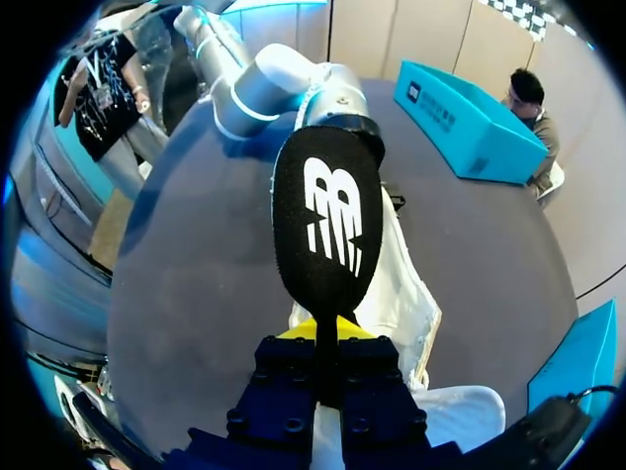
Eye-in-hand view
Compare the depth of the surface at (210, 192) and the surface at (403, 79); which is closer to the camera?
surface at (210, 192)
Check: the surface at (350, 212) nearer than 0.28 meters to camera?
Yep.
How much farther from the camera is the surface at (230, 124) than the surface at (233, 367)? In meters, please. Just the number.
0.105
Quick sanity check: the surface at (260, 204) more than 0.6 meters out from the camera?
Nope.
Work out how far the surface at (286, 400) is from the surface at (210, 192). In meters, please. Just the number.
0.318
